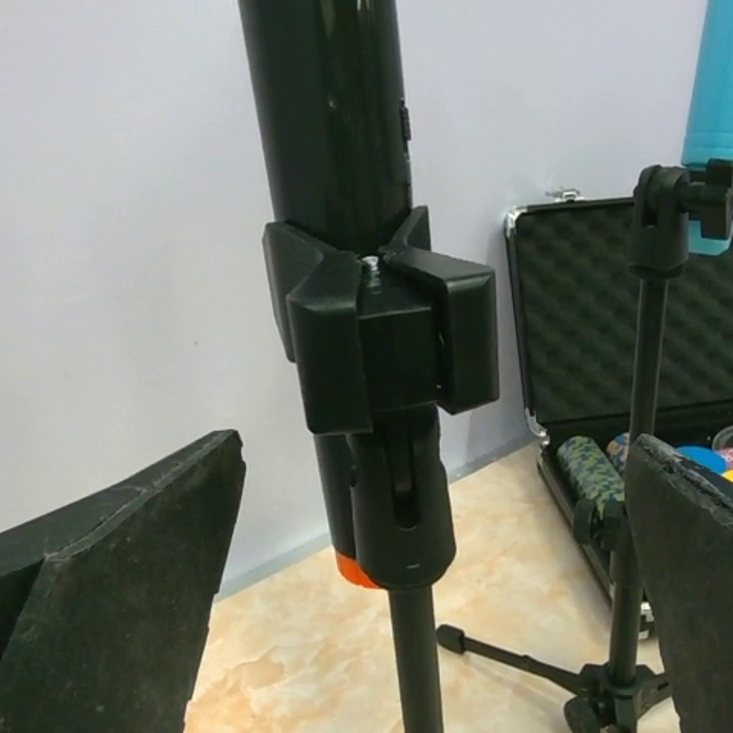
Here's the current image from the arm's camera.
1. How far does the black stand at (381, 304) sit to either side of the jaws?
Best guess: 0.008 m to the left.
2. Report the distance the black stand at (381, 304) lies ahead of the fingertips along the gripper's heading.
Around 0.005 m to go.
